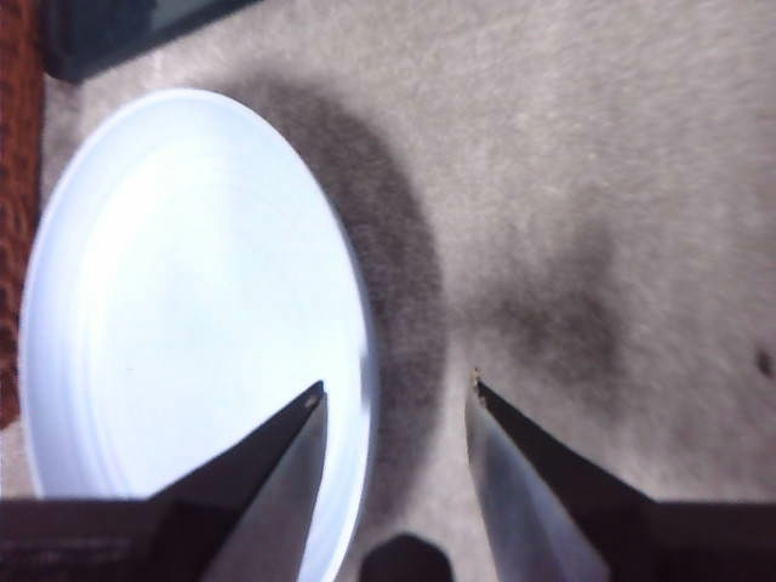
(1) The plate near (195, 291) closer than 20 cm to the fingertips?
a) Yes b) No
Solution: a) Yes
